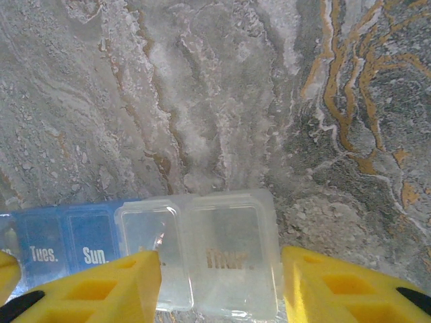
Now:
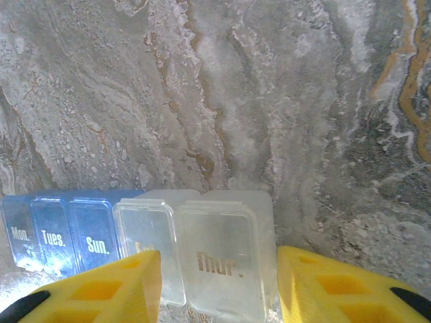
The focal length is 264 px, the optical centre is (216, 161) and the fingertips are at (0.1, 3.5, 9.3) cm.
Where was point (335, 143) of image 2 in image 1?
[275, 138]
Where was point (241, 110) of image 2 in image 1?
[192, 111]
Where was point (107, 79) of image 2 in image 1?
[63, 85]
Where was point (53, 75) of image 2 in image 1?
[7, 81]
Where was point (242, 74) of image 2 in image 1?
[192, 78]
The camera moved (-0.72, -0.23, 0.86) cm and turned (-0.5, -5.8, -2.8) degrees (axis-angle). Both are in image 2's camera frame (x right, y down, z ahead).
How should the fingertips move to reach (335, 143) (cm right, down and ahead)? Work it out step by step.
In image 1: (275, 138)
Lens distortion: small
With the camera's turn undone = (275, 138) rotated by (0.5, 5.8, 2.8) degrees = (305, 139)
Parallax in x = 305 − 335 = -30 px
Pixels from centre = 305 − 216 = 89 px
Depth = (focal length × move right − pixels from centre × move ahead) / parallax = (264 × (-0.72) − 89 × 0.86) / (-30) = (-190.08 − 76.54) / (-30) = -266.62 / (-30) = 8.9 cm
Right of the camera = (x − centre x) × depth / focal length = (335 − 216) × 8.9 / 264 = 4.0 cm
Down from the camera = (y − centre y) × depth / focal length = (143 − 161) × 8.9 / 264 = -0.6 cm
From the fingertips = (right, down, depth) − fingertips = (4.0, -0.6, 8.9) − (0.1, 3.5, 9.3) = (3.9, -4.1, -0.4) cm
Would closing now pinch that exact spot? no
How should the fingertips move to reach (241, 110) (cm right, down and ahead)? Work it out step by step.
In image 1: (192, 111)
Lens distortion: small
With the camera's turn undone = (192, 111) rotated by (0.5, 5.8, 2.8) degrees = (221, 108)
Parallax in x = 221 − 241 = -20 px
Pixels from centre = 221 − 216 = 5 px
Depth = (focal length × move right − pixels from centre × move ahead) / parallax = (264 × (-0.72) − 5 × 0.86) / (-20) = (-190.08 − 4.3) / (-20) = -194.38 / (-20) = 9.7 cm
Right of the camera = (x − centre x) × depth / focal length = (241 − 216) × 9.7 / 264 = 0.9 cm
Down from the camera = (y − centre y) × depth / focal length = (110 − 161) × 9.7 / 264 = -1.9 cm
From the fingertips = (right, down, depth) − fingertips = (0.9, -1.9, 9.7) − (0.1, 3.5, 9.3) = (0.8, -5.4, 0.4) cm
Would closing now pinch that exact spot? no
